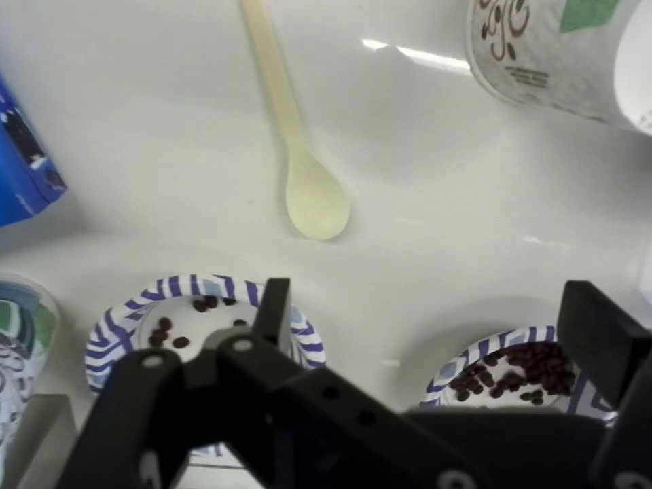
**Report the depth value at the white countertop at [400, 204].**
Around 30.6 centimetres.

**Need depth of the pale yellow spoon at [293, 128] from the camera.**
Estimated at 27.8 centimetres.

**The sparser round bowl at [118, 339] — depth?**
Estimated at 31.0 centimetres.

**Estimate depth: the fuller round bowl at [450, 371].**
Somewhere near 32.6 centimetres.

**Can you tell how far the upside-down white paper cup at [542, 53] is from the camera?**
Close to 19.4 centimetres.

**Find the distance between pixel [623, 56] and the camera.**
That's 16.1 centimetres.

